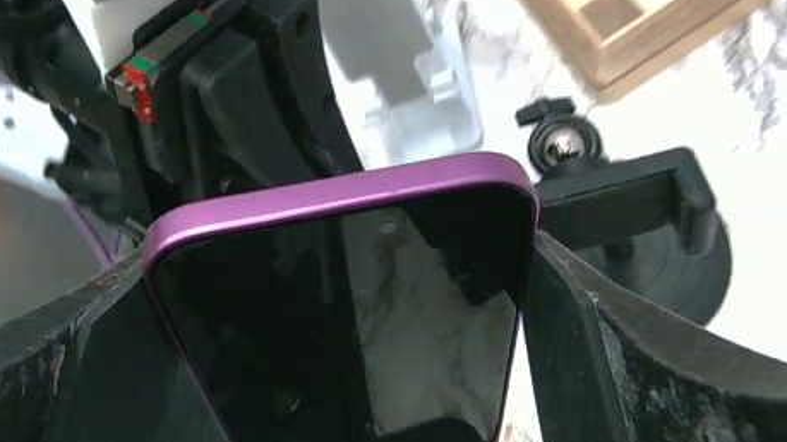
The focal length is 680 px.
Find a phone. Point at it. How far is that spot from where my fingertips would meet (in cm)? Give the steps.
Where the fingertips would meet: at (356, 245), depth ≈ 14.9 cm
Phone: at (338, 310), depth ≈ 12.5 cm
Ahead = object depth - fingertip depth = 12.5 - 14.9 = -2.4 cm
Right of the fingertips ≈ -0.2 cm
Down from the fingertips ≈ 0.9 cm
Distance = √(ahead² + right² + down²) = √((-2.4)² + (-0.2)² + 0.9²) = 2.6 cm
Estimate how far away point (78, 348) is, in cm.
9.1
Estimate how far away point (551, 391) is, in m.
0.118
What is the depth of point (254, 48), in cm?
19.3
